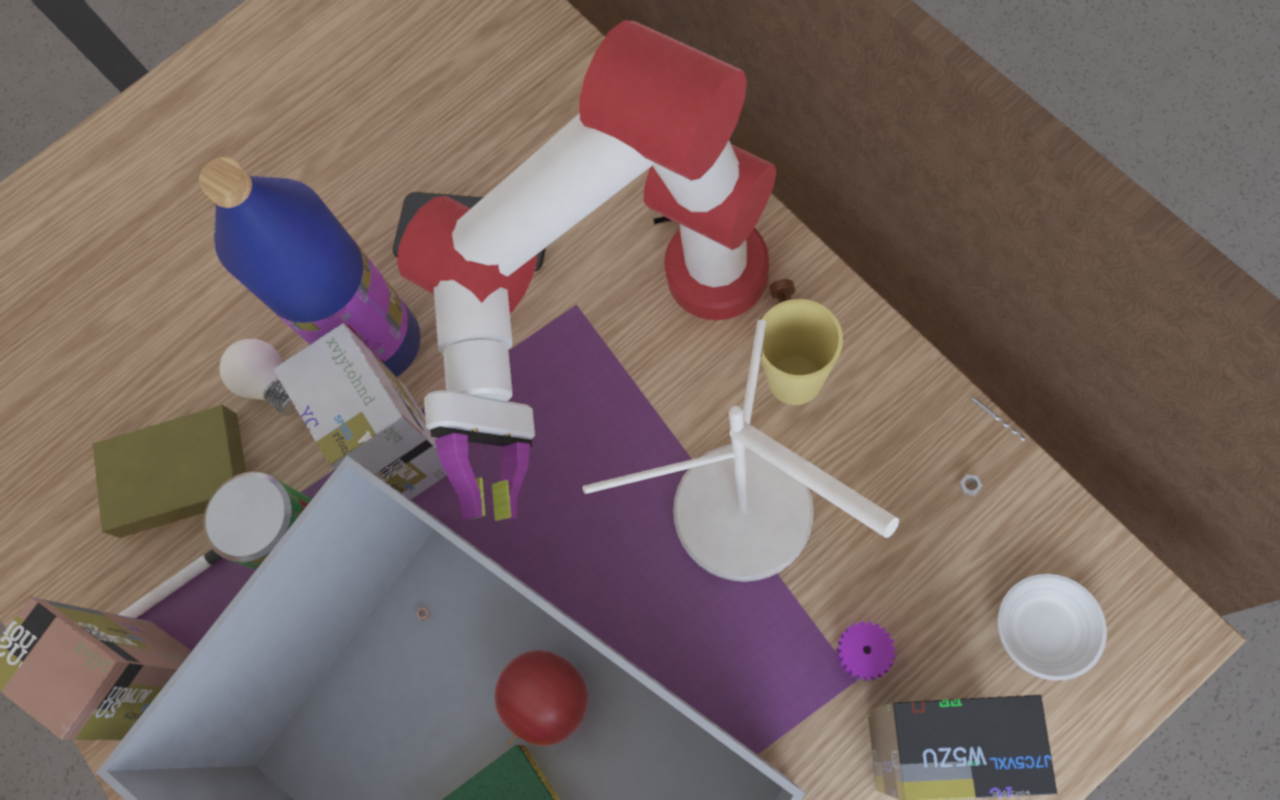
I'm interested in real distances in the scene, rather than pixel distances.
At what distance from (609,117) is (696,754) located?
1.687ft

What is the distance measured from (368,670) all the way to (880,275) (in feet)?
2.156

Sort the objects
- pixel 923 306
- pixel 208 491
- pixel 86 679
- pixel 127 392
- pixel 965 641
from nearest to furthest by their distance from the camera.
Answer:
pixel 86 679
pixel 965 641
pixel 208 491
pixel 127 392
pixel 923 306

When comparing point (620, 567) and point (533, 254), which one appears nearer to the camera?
point (533, 254)

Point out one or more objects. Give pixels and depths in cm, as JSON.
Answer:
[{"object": "cup", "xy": [799, 349], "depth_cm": 91.1}, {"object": "bottle", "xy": [305, 262], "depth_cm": 78.4}]

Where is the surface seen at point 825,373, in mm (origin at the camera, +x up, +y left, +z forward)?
(21, -145, 829)

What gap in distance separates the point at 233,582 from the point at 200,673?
0.236 meters

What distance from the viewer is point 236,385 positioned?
0.971m

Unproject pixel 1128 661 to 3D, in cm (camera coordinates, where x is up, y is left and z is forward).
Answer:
(-21.1, -39.4, 85.8)

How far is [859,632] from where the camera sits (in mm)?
864

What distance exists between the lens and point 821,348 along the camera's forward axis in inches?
34.80

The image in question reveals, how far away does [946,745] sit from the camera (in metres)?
0.688

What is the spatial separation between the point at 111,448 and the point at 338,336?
297 millimetres

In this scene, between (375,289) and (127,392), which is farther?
(127,392)

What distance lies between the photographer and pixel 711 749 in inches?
34.14

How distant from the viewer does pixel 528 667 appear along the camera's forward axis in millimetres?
835

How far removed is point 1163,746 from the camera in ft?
5.548

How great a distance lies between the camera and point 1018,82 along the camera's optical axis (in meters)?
2.085
